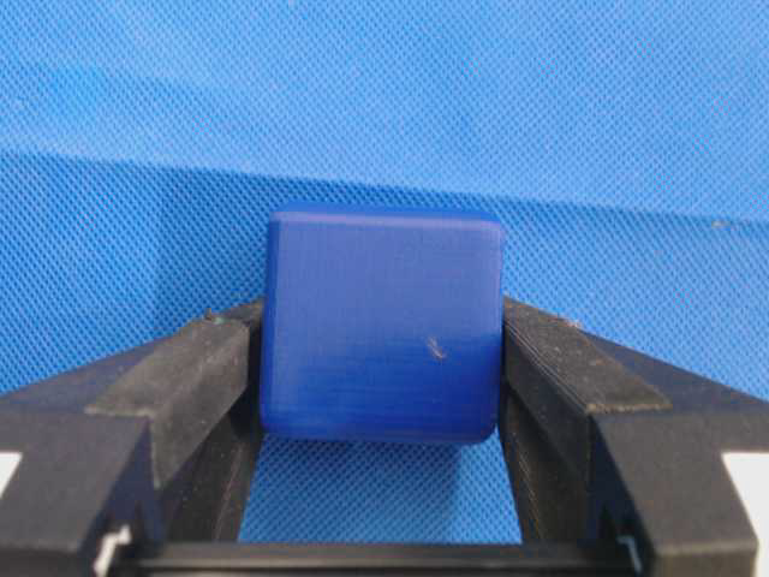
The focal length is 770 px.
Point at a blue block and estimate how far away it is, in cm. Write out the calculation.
Location: (382, 329)
Edges: (264, 319), (500, 330)
Span in the image = √((500 − 264)² + (330 − 319)²) = 236 px
Physical span ≈ 4.2 cm
Distance = focal length × physical span ÷ span in the image = 770 × 4.2 ÷ 236 = 13.7 cm
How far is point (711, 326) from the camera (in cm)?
17.7
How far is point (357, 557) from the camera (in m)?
0.086
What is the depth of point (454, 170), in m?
0.174
